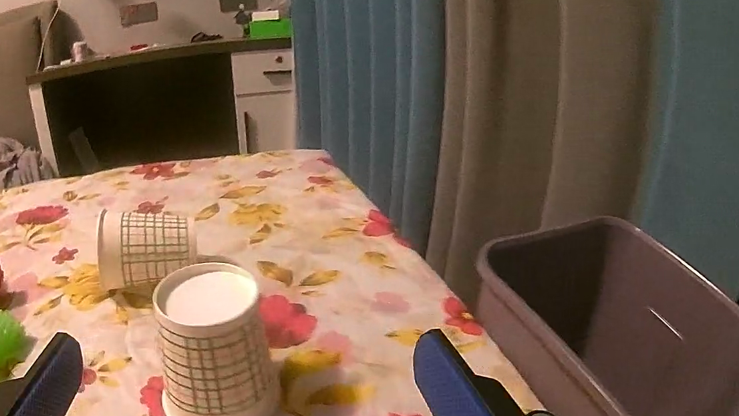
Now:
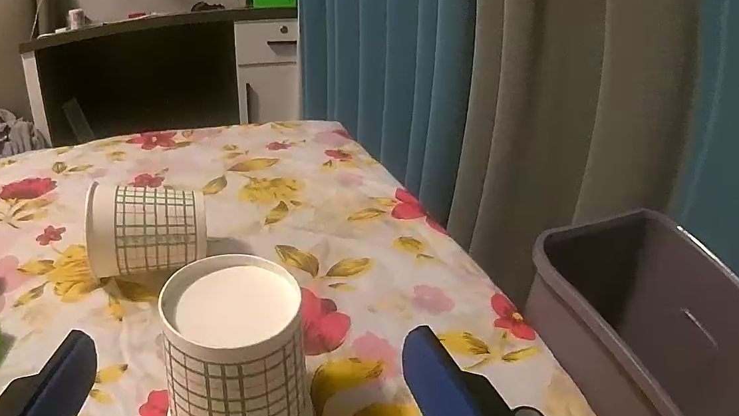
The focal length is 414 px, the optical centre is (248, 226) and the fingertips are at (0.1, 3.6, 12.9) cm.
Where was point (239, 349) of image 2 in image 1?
[210, 327]
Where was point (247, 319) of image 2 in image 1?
[217, 307]
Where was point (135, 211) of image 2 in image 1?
[137, 233]
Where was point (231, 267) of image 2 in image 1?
[209, 272]
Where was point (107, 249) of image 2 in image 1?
[114, 266]
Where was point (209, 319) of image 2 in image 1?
[190, 306]
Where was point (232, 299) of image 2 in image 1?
[208, 293]
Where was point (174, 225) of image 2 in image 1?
[170, 244]
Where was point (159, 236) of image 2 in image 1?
[158, 254]
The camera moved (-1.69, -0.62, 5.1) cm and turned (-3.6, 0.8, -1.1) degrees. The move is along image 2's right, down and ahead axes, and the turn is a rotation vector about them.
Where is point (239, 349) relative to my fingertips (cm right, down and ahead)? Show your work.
In image 1: (210, 327)
Lens distortion: small
With the camera's turn undone = (210, 327) rotated by (3.6, -0.8, 1.1) degrees = (203, 299)
Shift in y = 299 - 349 = -50 px
Pixels from centre = 299 - 226 = 73 px
Depth = (focal length * move down - pixels from centre * move ahead) / shift = (414 * (-0.62) - 73 * 5.1) / (-50) = (-256.68 - 372.3) / (-50) = -628.98 / (-50) = 12.6 cm
Right of the camera: about -0.3 cm
Down from the camera: about 3.9 cm
Offset = (right, down, depth) - fingertips = (-0.3, 3.9, 12.6) - (0.1, 3.6, 12.9) = (-0.4, 0.3, -0.3) cm
Between the fingers? yes
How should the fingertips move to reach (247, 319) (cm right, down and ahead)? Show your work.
In image 1: (217, 307)
Lens distortion: small
With the camera's turn undone = (217, 307) rotated by (3.6, -0.8, 1.1) degrees = (210, 280)
Shift in y = 280 - 319 = -39 px
Pixels from centre = 280 - 226 = 54 px
Depth = (focal length * move down - pixels from centre * move ahead) / shift = (414 * (-0.62) - 54 * 5.1) / (-39) = (-256.68 - 275.4) / (-39) = -532.08 / (-39) = 13.6 cm
Right of the camera = (x - centre x) * depth / focal length = (247 - 248) * 13.6 / 414 = 0.0 cm
Down from the camera = (y - centre y) * depth / focal length = (319 - 226) * 13.6 / 414 = 3.1 cm
Offset = (right, down, depth) - fingertips = (0.0, 3.1, 13.6) - (0.1, 3.6, 12.9) = (-0.1, -0.5, 0.7) cm
Between the fingers? maybe
